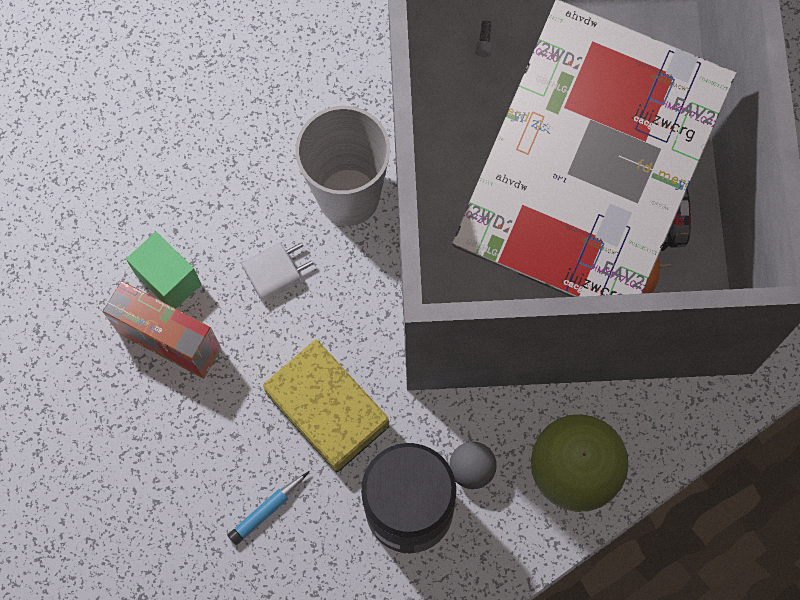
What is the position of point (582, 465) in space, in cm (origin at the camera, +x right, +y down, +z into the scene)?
(14.6, 13.3, 120.3)

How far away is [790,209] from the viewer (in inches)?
43.58

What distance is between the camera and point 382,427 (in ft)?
4.146

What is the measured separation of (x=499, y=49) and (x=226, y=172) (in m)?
0.276

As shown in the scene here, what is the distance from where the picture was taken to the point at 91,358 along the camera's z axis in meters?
1.308

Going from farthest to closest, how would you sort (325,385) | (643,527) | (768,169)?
(643,527) → (325,385) → (768,169)

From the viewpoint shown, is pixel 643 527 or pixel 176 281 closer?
pixel 176 281

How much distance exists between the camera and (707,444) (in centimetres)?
128.1

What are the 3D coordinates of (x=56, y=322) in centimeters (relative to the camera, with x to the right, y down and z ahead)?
(-30.2, 2.0, 131.8)

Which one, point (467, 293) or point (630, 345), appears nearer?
point (630, 345)

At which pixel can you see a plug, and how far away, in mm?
[273, 271], 1307 mm

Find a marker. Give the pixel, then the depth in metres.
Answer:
(264, 511), 1.257 metres

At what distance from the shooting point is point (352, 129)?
1.281 meters

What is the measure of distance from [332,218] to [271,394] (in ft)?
0.561

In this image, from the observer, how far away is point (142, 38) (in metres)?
1.394

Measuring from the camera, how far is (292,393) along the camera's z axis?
126.4cm

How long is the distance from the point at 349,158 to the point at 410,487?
32.3 centimetres

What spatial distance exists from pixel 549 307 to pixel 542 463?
0.596 feet

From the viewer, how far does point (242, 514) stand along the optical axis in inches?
49.93
